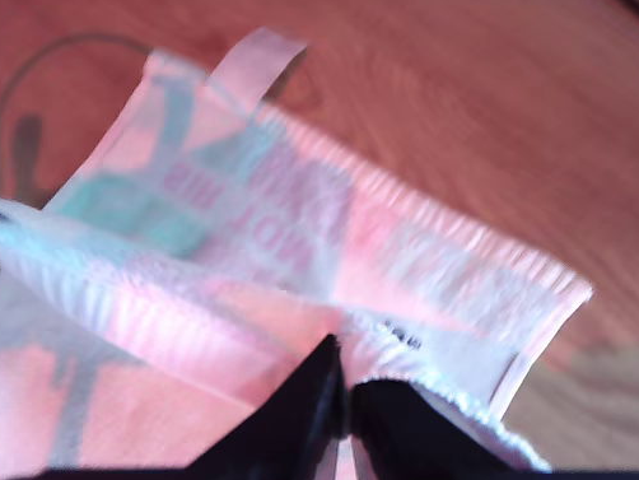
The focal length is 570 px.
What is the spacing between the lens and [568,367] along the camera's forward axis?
8.65 inches

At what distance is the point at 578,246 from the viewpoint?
9.17 inches

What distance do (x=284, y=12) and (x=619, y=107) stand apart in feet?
0.55

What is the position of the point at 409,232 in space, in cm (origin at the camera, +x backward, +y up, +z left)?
(-25.0, 0.3, -3.9)

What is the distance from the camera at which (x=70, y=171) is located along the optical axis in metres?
0.29

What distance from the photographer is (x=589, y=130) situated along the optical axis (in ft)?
0.81

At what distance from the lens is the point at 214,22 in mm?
302

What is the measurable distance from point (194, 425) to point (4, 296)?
0.11 metres

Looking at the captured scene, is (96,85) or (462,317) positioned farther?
(96,85)

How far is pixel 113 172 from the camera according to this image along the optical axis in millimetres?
288

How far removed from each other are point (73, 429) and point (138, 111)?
0.15 m

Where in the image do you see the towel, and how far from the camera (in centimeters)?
[239,243], 26.3 centimeters

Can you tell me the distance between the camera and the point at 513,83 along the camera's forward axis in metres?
0.26

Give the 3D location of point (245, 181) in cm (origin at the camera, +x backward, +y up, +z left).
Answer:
(-27.2, 2.8, 3.5)

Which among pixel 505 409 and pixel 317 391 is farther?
pixel 505 409

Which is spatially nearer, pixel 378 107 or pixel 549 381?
pixel 549 381

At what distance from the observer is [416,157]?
0.846 ft

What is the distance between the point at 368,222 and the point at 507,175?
6.3cm
